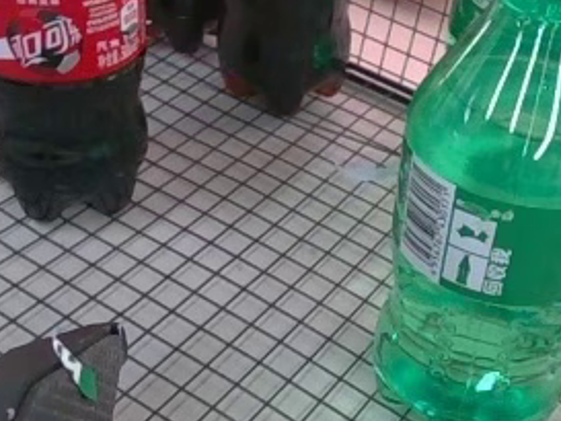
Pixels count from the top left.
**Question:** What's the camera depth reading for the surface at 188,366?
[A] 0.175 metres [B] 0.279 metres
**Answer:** B

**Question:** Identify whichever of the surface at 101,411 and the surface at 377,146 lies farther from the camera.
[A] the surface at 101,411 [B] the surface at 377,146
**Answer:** B

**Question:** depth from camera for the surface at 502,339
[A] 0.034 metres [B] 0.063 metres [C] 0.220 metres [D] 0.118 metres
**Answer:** C

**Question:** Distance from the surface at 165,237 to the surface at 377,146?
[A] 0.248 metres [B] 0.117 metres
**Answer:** B

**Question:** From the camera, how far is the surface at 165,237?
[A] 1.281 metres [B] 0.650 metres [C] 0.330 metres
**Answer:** C

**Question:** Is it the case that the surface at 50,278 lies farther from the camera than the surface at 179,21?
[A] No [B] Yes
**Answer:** A

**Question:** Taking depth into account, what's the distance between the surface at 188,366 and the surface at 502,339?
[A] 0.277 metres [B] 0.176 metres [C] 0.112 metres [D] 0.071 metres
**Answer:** C

